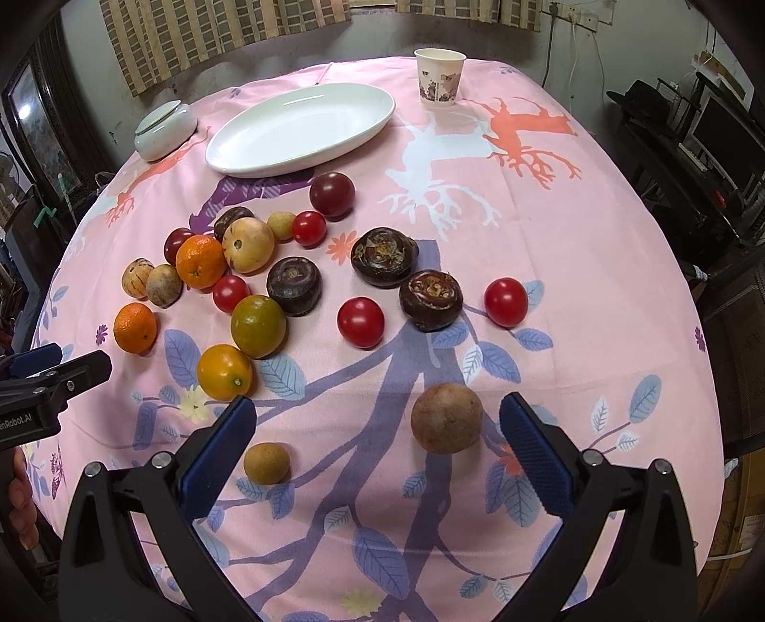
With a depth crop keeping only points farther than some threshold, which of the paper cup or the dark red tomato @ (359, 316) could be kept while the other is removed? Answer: The paper cup
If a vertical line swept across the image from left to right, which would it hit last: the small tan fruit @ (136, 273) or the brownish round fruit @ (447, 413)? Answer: The brownish round fruit
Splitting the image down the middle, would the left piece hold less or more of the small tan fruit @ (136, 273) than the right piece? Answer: More
